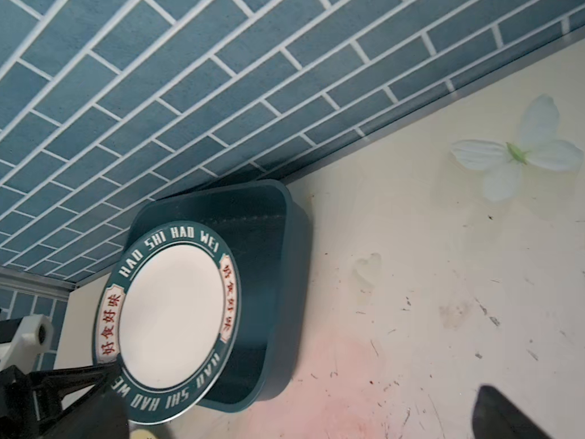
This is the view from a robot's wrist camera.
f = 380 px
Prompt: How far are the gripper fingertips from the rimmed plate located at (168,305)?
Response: Around 0.337 metres, I'd say.

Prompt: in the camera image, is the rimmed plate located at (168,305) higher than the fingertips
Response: Yes.

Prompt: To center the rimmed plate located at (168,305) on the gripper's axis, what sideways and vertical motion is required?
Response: Go 0.129 metres to the left and 0.195 metres down.

